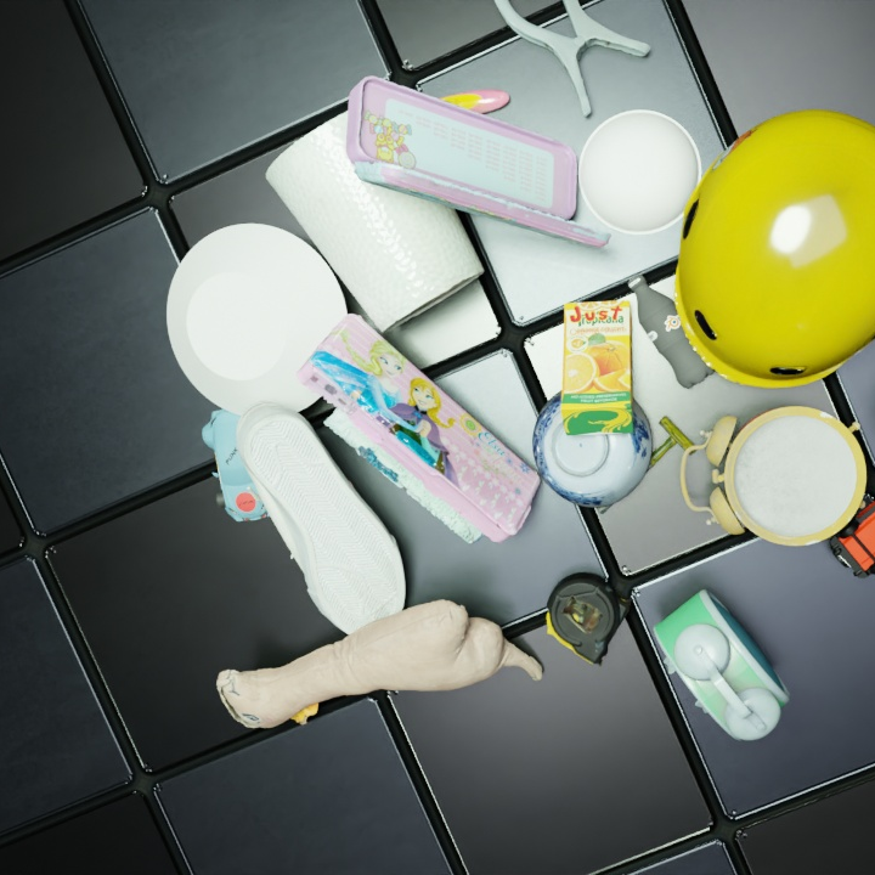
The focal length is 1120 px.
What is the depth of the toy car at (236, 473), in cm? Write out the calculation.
Edge pixels: (215, 410), (247, 521)
Real size ≈ 10.7 cm
Size in pixels = √((247 − 215)² + (521 − 410)²) = 116 px
Distance = focal length × real size / size in pixels = 1120 × 10.7 / 116 = 103.3 cm
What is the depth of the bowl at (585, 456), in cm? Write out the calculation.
Edge pixels: (533, 449), (653, 449)
Real size ≈ 10.7 cm
Size in pixels = 653 − 533 = 120 px
Distance = focal length × real size / size in pixels = 1120 × 10.7 / 120 = 99.9 cm
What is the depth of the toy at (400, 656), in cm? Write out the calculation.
Edge pixels: (219, 697), (515, 644)
Real size ≈ 27.3 cm
Size in pixels = √((515 − 219)² + (697 − 644)²) = 301 px
Distance = focal length × real size / size in pixels = 1120 × 27.3 / 301 = 101.6 cm
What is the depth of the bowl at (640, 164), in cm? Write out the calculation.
Edge pixels: (577, 172), (702, 172)
Real size ≈ 10.9 cm
Size in pixels = 702 − 577 = 125 px
Distance = focal length × real size / size in pixels = 1120 × 10.9 / 125 = 97.7 cm
